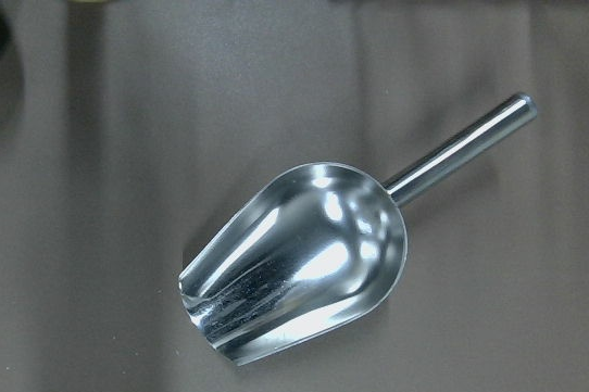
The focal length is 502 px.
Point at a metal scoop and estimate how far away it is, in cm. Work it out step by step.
Position in the image: (294, 260)
Edge pixels: (341, 164), (394, 285)
Size in pixels = sqrt((394 - 341)**2 + (285 - 164)**2) = 132 px
Physical size ~ 7.9 cm
Depth = focal length * physical size / size in pixels = 502 * 7.9 / 132 = 30.0 cm
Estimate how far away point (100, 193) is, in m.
0.340
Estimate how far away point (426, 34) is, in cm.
33.9
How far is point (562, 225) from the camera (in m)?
0.340
